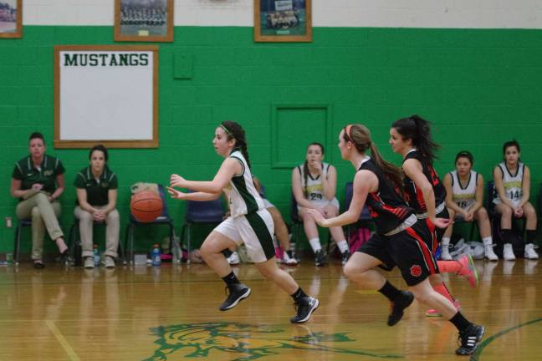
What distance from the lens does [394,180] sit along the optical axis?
353 inches

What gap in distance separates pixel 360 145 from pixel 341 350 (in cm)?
134

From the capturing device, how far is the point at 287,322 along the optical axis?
10.1m

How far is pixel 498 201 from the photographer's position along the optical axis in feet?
55.7

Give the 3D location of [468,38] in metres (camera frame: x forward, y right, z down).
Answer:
(17.34, 2.45, -1.76)

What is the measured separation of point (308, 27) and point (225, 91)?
1262mm

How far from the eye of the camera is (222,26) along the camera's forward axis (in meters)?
16.8

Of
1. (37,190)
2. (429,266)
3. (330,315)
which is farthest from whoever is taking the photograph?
(37,190)

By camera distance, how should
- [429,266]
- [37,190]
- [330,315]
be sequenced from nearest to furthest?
[429,266]
[330,315]
[37,190]

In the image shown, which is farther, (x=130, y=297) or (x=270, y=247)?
(x=130, y=297)

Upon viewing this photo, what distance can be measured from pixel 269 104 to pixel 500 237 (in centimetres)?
319

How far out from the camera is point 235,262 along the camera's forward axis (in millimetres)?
15961

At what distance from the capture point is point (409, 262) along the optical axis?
337 inches

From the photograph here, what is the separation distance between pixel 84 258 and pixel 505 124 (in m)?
5.57

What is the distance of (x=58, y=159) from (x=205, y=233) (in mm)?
2024

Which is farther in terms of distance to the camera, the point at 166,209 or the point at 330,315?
the point at 166,209

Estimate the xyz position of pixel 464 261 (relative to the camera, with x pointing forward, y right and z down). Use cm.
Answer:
(1063, 147, 62)

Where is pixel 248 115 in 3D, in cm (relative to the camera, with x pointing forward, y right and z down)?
(1695, -27, -78)

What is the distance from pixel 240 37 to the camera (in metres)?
16.8

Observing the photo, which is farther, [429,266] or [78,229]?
[78,229]

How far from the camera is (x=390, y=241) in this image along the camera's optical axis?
29.1ft

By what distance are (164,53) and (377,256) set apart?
7.94m

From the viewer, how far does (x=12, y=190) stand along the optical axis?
15.8 m
